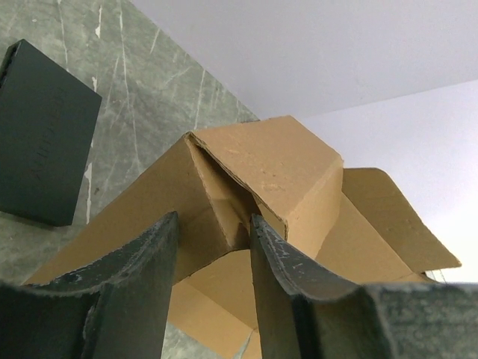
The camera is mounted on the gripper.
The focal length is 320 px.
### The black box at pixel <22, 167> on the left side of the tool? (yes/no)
Yes

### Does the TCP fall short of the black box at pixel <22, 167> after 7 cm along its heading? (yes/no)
Yes

